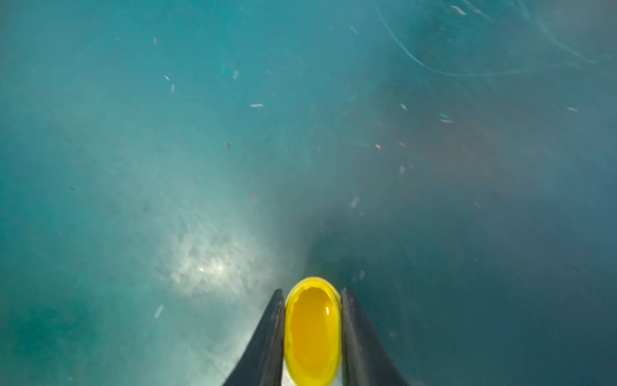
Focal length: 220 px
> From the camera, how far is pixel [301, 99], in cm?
Its depth is about 13.5 centimeters.
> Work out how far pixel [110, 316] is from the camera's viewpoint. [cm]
Pixel [110, 316] sits about 11.6 centimeters away.
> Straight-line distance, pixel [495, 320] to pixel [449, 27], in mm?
About 158 millimeters, straight-line.
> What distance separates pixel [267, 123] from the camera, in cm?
13.3 centimeters.
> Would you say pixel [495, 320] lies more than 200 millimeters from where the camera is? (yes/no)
No.
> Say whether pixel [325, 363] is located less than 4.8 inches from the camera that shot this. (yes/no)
Yes.
